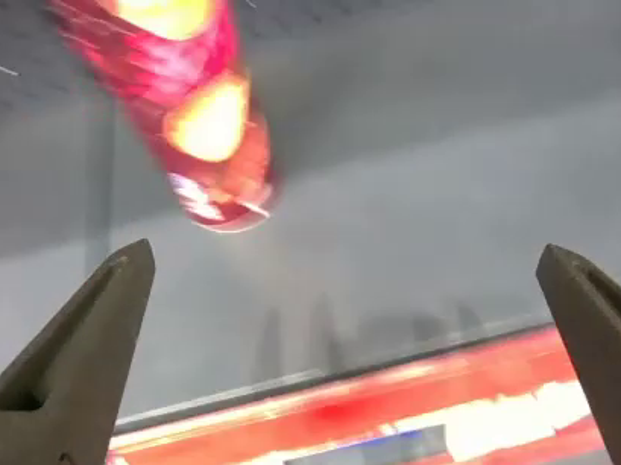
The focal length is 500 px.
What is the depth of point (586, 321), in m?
0.106
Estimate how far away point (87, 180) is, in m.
0.366
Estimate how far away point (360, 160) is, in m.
0.330
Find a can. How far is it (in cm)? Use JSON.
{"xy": [155, 44], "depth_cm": 20.4}
